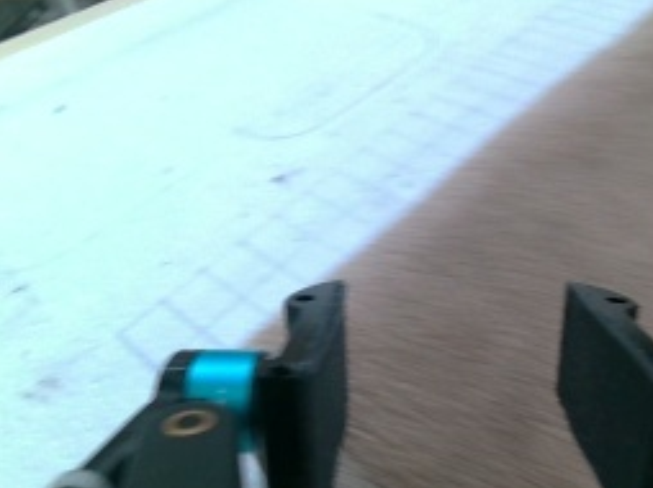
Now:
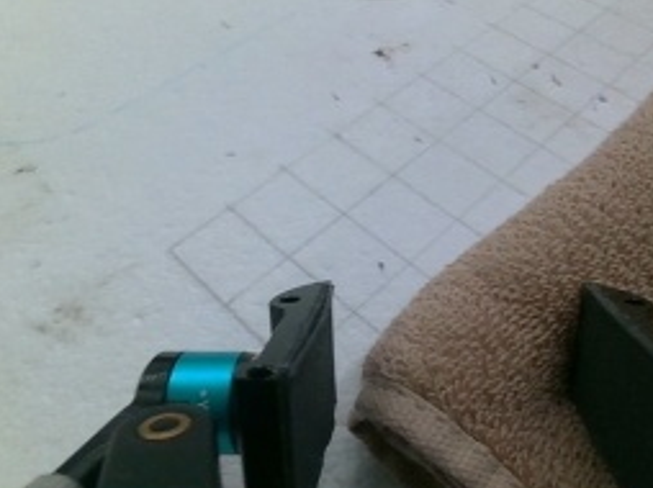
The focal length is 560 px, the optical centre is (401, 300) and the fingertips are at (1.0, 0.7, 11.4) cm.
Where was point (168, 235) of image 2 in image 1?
[118, 324]
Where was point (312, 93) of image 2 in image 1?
[226, 214]
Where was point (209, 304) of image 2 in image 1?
[145, 368]
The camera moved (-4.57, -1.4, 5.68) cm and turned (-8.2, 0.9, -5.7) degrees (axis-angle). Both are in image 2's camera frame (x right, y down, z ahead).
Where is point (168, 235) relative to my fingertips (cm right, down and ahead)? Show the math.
Match in image 1: (118, 324)
Lens distortion: small
Without the rotation = (118, 324) rotated by (8.2, -0.9, 5.7) degrees = (108, 214)
Parallax in x = 108 - 168 = -60 px
Pixels from centre = 108 - 401 = -293 px
Depth = (focal length * move right - pixels from centre * move ahead) / parallax = (560 * (-4.57) - (-293) * 5.68) / (-60) = (-2559.2 - (-1664.24)) / (-60) = -894.96 / (-60) = 14.9 cm
Right of the camera = (x - centre x) * depth / focal length = (168 - 401) * 14.9 / 560 = -6.2 cm
Down from the camera = (y - centre y) * depth / focal length = (235 - 300) * 14.9 / 560 = -1.7 cm
Offset = (right, down, depth) - fingertips = (-6.2, -1.7, 14.9) - (1.0, 0.7, 11.4) = (-7.2, -2.4, 3.5) cm
Would closing now pinch that exact spot? no
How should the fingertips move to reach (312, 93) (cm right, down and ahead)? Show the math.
Match in image 1: (226, 214)
Lens distortion: small
Without the rotation = (226, 214) rotated by (8.2, -0.9, 5.7) degrees = (224, 111)
Parallax in x = 224 - 312 = -88 px
Pixels from centre = 224 - 401 = -177 px
Depth = (focal length * move right - pixels from centre * move ahead) / parallax = (560 * (-4.57) - (-177) * 5.68) / (-88) = (-2559.2 - (-1005.36)) / (-88) = -1553.84 / (-88) = 17.7 cm
Right of the camera = (x - centre x) * depth / focal length = (312 - 401) * 17.7 / 560 = -2.8 cm
Down from the camera = (y - centre y) * depth / focal length = (93 - 300) * 17.7 / 560 = -6.5 cm
Offset = (right, down, depth) - fingertips = (-2.8, -6.5, 17.7) - (1.0, 0.7, 11.4) = (-3.8, -7.2, 6.3) cm
Would closing now pinch that exact spot? no
